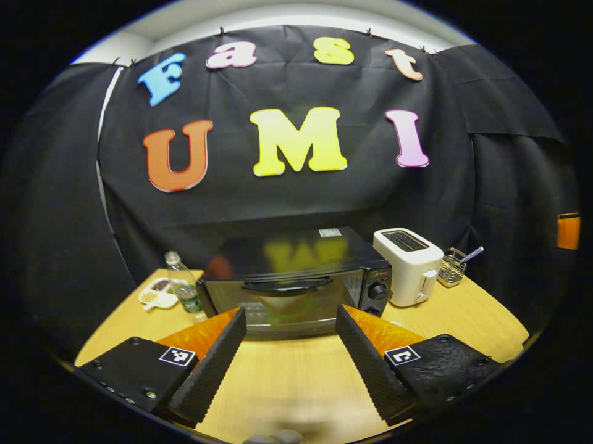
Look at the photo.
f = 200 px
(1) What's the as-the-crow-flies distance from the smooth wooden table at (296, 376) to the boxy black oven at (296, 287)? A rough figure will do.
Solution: about 202 millimetres
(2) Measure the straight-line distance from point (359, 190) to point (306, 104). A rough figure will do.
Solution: about 406 millimetres
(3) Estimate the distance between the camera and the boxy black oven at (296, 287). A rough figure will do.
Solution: about 261 millimetres
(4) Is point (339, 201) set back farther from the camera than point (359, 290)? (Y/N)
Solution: Y
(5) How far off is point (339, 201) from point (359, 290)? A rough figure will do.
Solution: about 450 millimetres
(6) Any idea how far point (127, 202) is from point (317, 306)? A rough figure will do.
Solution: about 845 millimetres
